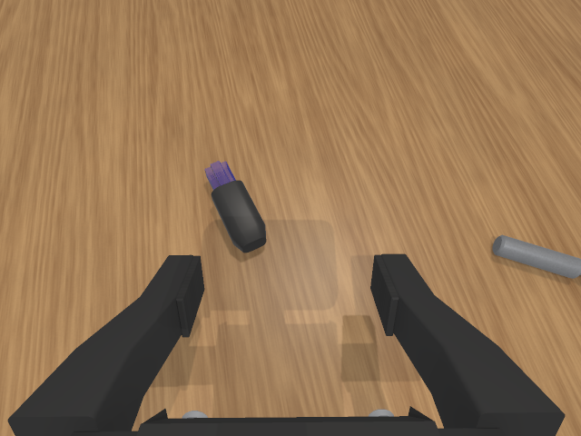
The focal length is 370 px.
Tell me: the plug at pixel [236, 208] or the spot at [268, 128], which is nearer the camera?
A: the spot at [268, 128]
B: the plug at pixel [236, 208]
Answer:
B
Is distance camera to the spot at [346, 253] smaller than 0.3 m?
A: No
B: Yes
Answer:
B
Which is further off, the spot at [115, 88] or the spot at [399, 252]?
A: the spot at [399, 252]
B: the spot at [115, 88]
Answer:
B
